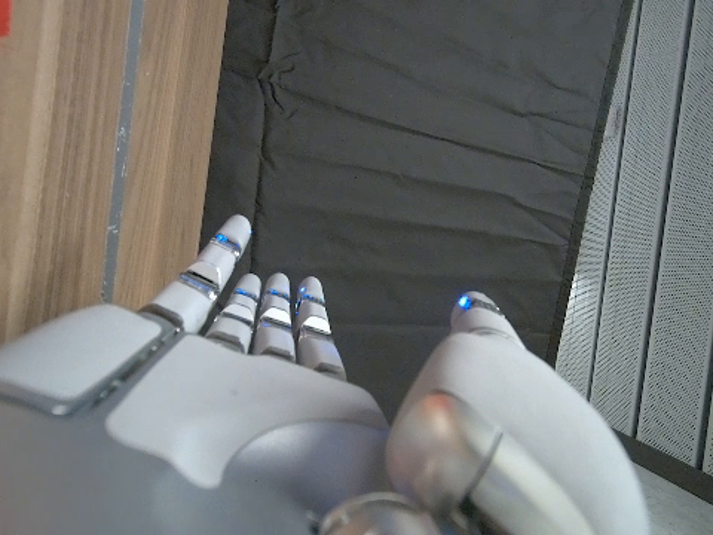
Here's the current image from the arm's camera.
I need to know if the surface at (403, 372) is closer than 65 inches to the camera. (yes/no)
Yes.
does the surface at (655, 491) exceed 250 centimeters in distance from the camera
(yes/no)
No.
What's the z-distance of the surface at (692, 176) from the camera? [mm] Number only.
1235
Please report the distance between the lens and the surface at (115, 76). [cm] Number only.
20.6
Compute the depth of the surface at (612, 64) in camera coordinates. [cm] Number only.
80.9
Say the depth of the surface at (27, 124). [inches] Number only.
5.6
